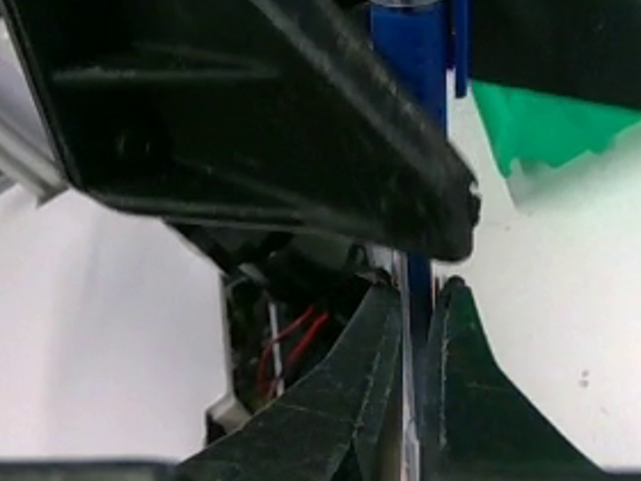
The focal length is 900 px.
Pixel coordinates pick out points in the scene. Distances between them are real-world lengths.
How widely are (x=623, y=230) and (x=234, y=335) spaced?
26.1 cm

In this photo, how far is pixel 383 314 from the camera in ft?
0.417

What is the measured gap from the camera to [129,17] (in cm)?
15.8

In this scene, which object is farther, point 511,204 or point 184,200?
point 511,204

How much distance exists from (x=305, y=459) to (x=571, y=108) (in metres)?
0.441

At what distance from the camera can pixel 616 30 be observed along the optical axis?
0.144 meters

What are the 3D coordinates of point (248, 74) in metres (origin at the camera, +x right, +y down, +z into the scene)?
(-0.010, -0.024, 0.133)

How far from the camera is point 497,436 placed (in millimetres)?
84

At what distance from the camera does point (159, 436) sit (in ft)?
1.939

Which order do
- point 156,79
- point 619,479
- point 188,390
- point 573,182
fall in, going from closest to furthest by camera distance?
point 619,479, point 156,79, point 573,182, point 188,390

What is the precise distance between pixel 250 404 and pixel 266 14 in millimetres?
455

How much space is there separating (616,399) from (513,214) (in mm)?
143

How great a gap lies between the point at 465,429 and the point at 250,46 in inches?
2.65

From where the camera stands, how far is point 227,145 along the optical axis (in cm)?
14.9

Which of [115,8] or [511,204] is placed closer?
[115,8]

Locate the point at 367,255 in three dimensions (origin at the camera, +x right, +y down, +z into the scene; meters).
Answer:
(0.030, 0.009, 0.559)

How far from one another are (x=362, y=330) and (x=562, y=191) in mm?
419

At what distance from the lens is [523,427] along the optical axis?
0.086 meters

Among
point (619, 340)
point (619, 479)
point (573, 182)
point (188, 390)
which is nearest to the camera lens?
point (619, 479)

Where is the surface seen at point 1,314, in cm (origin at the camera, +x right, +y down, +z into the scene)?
(-25.4, 5.9, 77.4)

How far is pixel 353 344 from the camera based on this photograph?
11.5 centimetres

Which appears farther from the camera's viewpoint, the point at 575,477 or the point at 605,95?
the point at 605,95

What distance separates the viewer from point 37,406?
2.222ft
